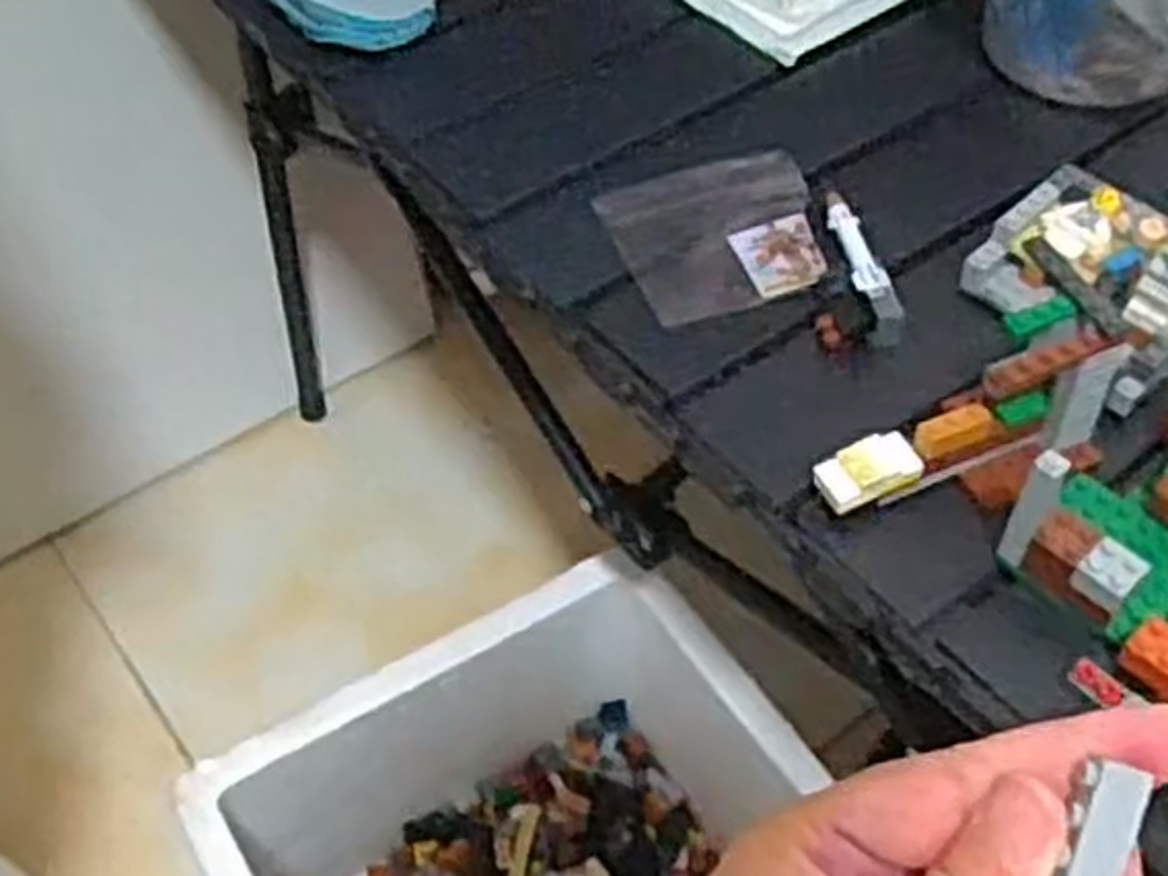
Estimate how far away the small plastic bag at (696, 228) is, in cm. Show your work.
Endpoints: (614, 247), (810, 194)
Real size ~ 8.1 cm
Apparent size = sqrt((810 - 614)**2 + (247 - 194)**2) = 203 px
Focal length ~ 1400 px
Distance from the camera = focal length * real size / apparent size = 1400 * 8.1 / 203 = 55.9 cm
